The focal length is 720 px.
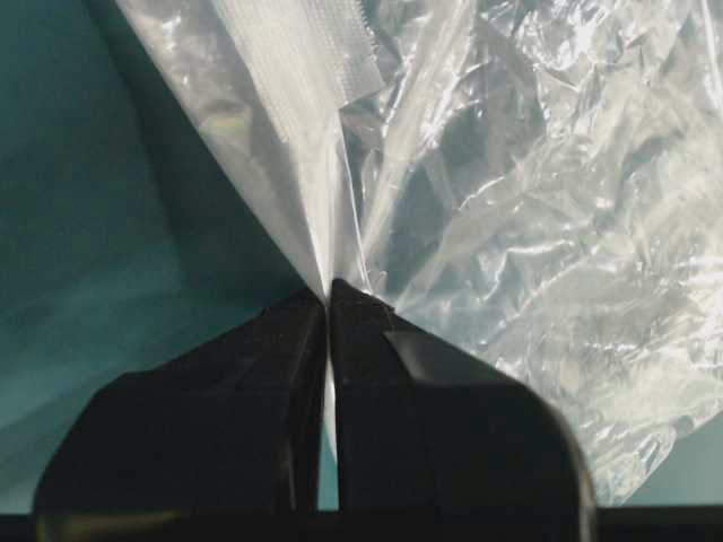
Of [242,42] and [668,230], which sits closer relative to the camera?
[242,42]

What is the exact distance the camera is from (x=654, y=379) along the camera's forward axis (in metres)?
0.243

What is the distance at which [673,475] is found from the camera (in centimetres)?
27.8

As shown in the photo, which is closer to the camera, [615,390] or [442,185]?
[442,185]

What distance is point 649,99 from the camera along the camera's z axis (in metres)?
0.213

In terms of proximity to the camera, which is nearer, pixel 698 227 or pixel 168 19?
pixel 168 19

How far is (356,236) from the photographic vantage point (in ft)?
0.582

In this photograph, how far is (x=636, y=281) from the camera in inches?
8.88

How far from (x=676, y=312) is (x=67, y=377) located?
191 millimetres

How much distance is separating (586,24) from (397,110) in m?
0.062

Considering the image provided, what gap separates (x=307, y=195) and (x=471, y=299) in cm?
5.6

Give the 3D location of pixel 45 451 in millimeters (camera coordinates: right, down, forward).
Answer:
(-59, 36, 138)

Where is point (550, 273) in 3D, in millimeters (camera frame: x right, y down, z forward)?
(58, 2, 205)

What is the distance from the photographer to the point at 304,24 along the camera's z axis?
6.54 inches

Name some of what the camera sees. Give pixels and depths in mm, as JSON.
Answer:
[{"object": "whitish zip strip", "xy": [299, 68], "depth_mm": 167}]

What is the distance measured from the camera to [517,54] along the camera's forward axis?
0.190 meters

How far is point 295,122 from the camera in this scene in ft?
0.548

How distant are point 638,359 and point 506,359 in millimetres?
60
